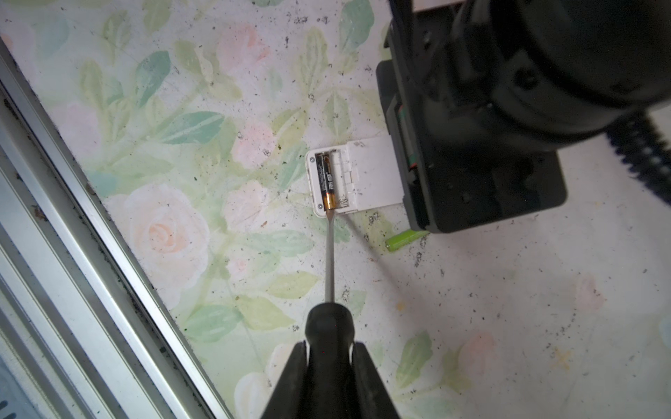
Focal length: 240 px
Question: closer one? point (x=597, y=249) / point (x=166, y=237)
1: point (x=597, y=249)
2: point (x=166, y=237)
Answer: 2

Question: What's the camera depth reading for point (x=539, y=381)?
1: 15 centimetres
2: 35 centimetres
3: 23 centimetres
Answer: 3

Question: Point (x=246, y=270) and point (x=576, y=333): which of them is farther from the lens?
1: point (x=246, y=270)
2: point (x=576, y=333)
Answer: 2

